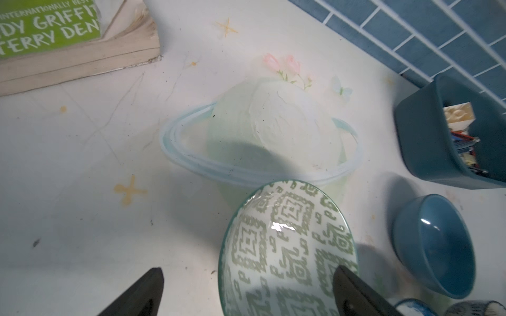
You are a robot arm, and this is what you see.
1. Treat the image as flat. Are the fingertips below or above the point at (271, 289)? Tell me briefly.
The fingertips appear above the point at (271, 289) in the image.
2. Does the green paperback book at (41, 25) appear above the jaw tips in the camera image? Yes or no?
Yes.
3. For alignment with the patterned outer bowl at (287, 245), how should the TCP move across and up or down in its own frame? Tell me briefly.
Move the gripper 39 millimetres right and 50 millimetres down.
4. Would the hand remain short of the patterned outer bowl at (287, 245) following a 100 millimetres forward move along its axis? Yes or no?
No
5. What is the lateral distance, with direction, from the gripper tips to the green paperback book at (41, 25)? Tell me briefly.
It comes to 146 millimetres left.
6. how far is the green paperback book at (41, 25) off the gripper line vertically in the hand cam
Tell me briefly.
The green paperback book at (41, 25) is 117 millimetres up.
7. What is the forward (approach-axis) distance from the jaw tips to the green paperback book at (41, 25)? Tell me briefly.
Approx. 94 millimetres.
